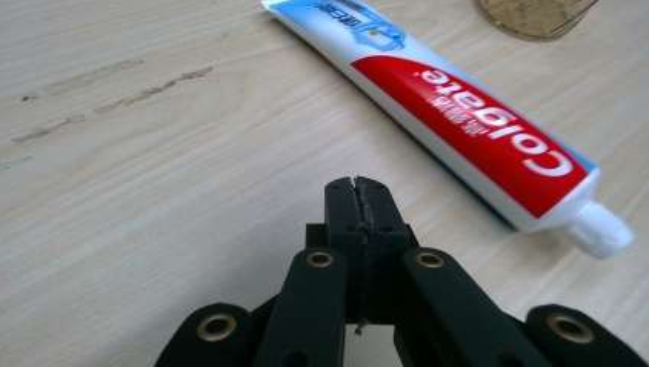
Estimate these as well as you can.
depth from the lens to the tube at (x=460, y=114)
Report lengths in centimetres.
14.0 centimeters
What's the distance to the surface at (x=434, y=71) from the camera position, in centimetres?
15.2 centimeters
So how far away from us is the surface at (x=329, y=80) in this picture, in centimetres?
18.3 centimeters
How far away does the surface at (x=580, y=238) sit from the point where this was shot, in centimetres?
13.3 centimeters
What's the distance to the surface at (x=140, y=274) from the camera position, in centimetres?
12.5 centimeters
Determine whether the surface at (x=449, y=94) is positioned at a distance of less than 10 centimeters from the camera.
no
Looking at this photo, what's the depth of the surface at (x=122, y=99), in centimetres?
16.3 centimeters
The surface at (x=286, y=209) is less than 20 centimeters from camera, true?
yes
